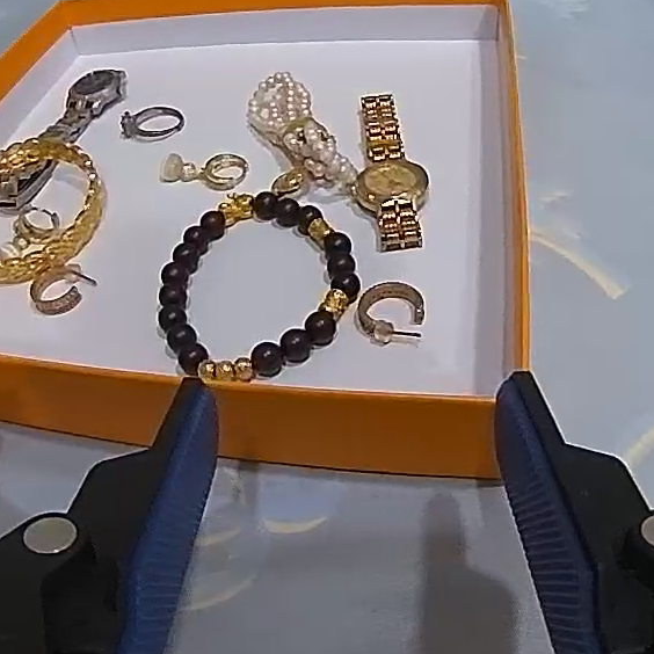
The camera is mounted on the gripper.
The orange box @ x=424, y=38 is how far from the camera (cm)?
30.0

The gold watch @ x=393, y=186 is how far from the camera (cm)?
22.2

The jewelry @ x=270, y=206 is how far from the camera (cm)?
22.3

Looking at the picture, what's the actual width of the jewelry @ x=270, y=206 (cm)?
5.9

